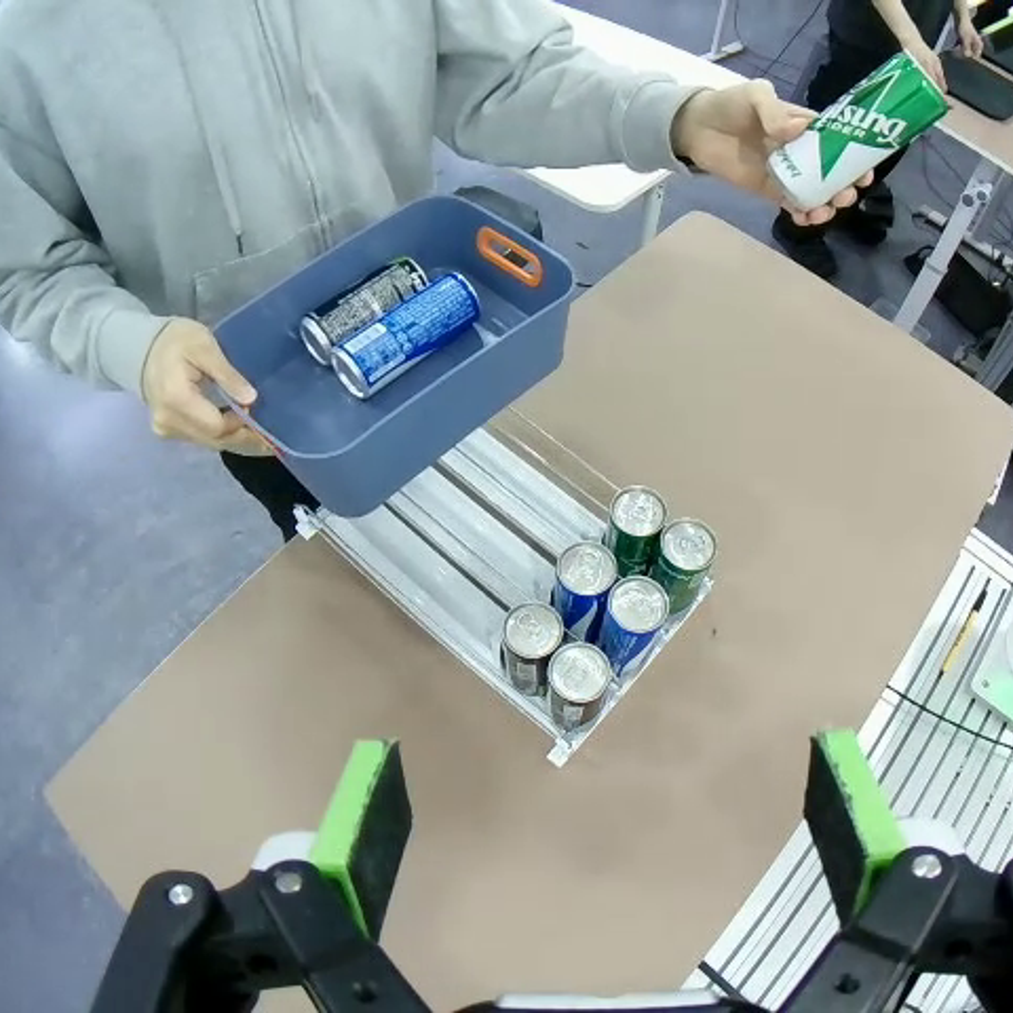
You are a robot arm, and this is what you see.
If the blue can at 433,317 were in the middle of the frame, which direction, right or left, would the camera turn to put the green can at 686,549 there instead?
right
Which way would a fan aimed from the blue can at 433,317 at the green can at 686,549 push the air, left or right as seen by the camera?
right
